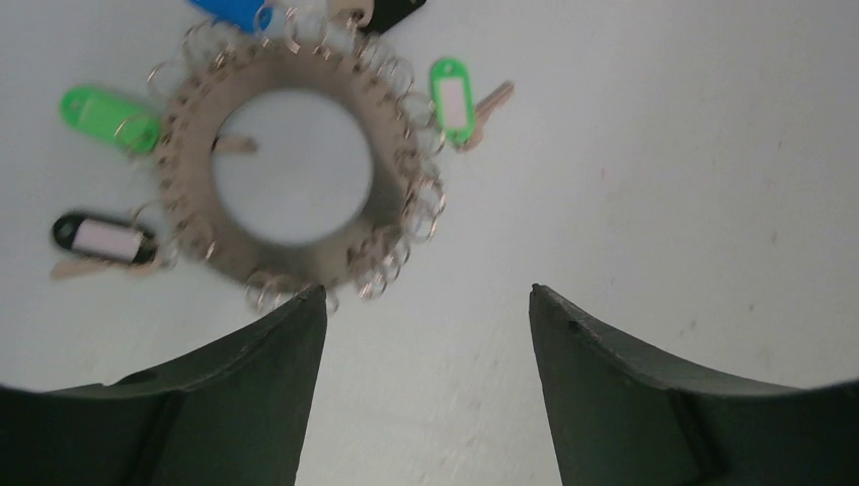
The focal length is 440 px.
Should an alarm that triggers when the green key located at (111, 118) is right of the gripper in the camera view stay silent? yes
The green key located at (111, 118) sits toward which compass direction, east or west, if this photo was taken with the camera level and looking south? east
